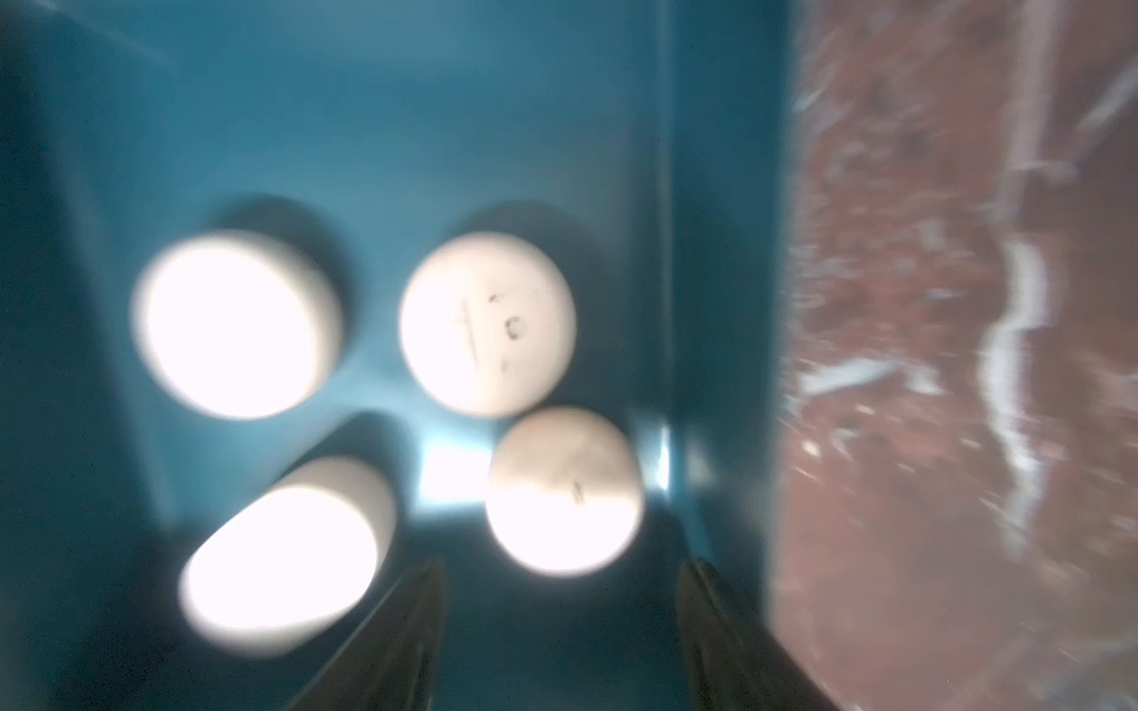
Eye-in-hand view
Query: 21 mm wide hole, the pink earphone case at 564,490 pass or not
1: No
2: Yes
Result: 1
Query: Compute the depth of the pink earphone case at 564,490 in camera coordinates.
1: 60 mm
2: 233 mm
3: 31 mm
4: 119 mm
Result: 4
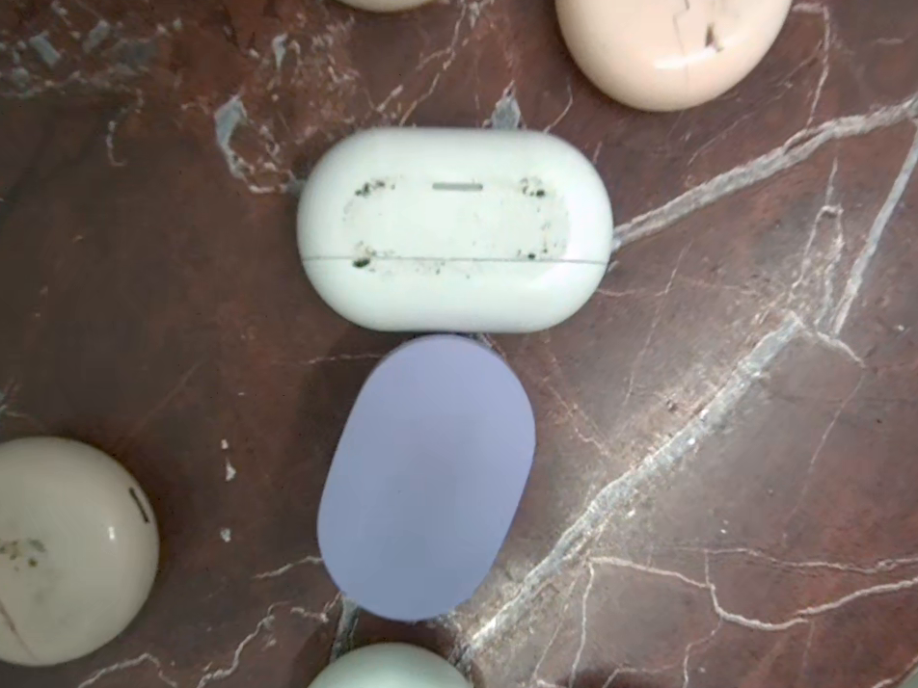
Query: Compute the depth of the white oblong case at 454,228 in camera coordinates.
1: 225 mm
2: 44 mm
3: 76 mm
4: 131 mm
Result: 4
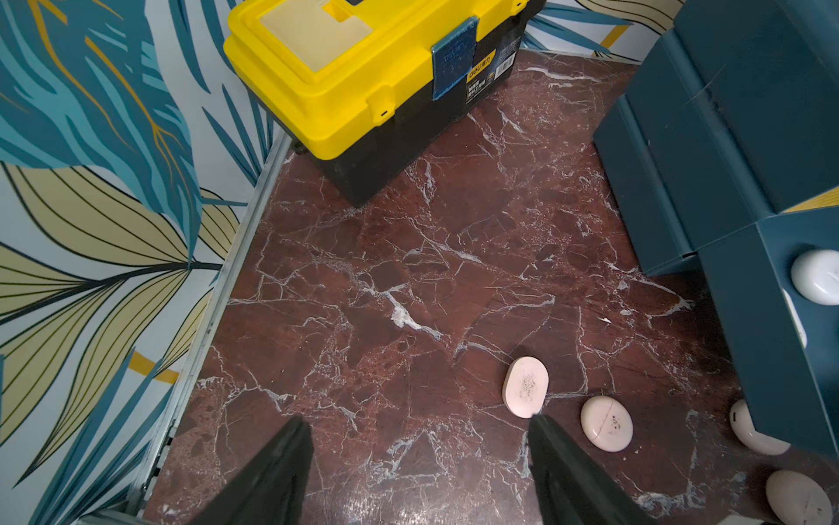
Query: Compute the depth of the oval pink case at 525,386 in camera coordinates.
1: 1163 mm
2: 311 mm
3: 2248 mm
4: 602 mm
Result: 2
